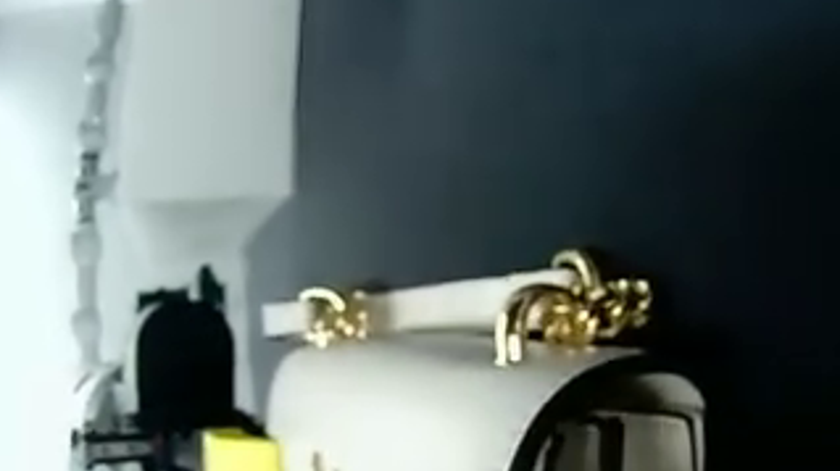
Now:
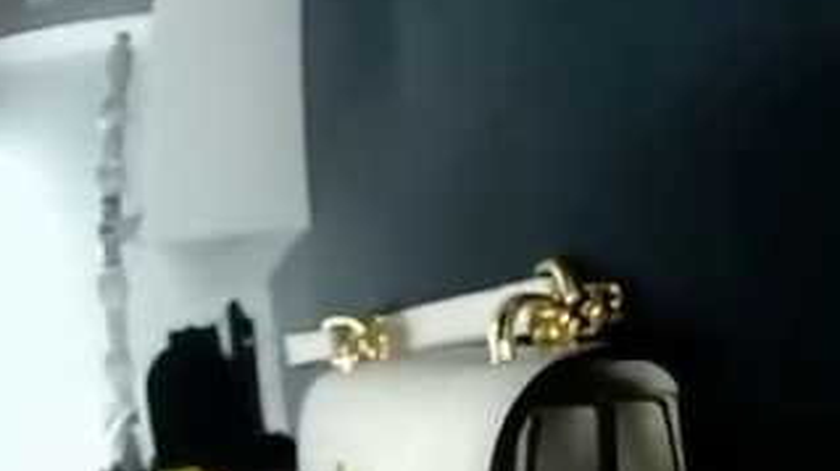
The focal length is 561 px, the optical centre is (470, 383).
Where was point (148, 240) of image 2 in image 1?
[124, 199]
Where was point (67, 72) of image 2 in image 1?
[57, 23]
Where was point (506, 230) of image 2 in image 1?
[512, 214]
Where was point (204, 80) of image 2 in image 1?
[197, 37]
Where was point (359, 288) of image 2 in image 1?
[345, 262]
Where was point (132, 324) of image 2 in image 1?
[102, 283]
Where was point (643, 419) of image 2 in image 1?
[665, 435]
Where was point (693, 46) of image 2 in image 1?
[746, 42]
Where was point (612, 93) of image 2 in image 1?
[649, 81]
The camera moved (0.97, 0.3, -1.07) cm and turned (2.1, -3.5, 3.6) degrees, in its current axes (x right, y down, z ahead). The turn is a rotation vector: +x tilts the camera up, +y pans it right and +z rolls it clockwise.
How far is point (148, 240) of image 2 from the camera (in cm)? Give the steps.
In image 1: (124, 199)
Lens distortion: too large to triangulate
Estimated depth ≈ 38.8 cm
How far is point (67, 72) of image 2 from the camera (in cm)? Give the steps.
In image 1: (57, 23)
Lens distortion: too large to triangulate
Estimated depth ≈ 187.5 cm
